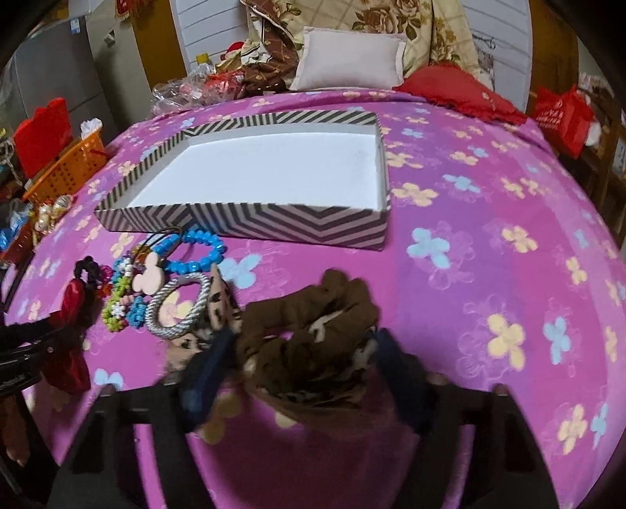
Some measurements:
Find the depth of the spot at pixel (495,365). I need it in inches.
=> 3.9
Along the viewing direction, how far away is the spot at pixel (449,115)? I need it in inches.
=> 14.7
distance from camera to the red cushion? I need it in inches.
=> 15.5
